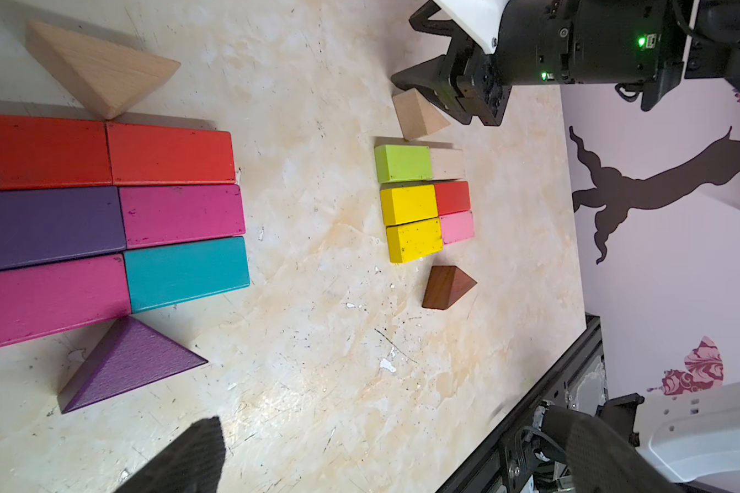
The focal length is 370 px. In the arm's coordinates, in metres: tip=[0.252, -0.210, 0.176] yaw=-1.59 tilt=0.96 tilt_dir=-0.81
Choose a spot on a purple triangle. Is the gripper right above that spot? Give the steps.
Purple triangle: pixel (127, 364)
Where the gripper would land: (205, 366)
Error right in the picture ~ -0.033 m
Error up in the picture ~ 0.005 m
Picture right, in the arm's axes = (cos(yaw), sin(yaw)) = (cos(-1.59), sin(-1.59)) = (-0.019, -1.000)
Picture up, in the arm's axes = (-sin(yaw), cos(yaw)) = (1.000, -0.019)
Move = error right * picture right + error up * picture up = -0.033 * (-0.019, -1.000) + 0.005 * (1.000, -0.019) = (0.006, 0.033) m
New position = tip + move = (0.252, -0.210) + (0.006, 0.033) = (0.258, -0.177) m
Length of the move = sqrt(0.006**2 + 0.033**2) = 0.034 m
Lined up (within 0.02 m)? 0.034 >= 0.02, so no
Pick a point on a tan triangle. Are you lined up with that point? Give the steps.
Tan triangle: pixel (99, 67)
Where the gripper would land: (205, 366)
Error right in the picture ~ -0.054 m
Error up in the picture ~ 0.127 m
Picture right, in the arm's axes = (cos(yaw), sin(yaw)) = (cos(-1.59), sin(-1.59)) = (-0.019, -1.000)
Picture up, in the arm's axes = (-sin(yaw), cos(yaw)) = (1.000, -0.019)
Move = error right * picture right + error up * picture up = -0.054 * (-0.019, -1.000) + 0.127 * (1.000, -0.019) = (0.128, 0.052) m
New position = tip + move = (0.252, -0.210) + (0.128, 0.052) = (0.380, -0.158) m
Length of the move = sqrt(0.128**2 + 0.052**2) = 0.138 m
Lined up (within 0.02 m)? 0.138 >= 0.02, so no
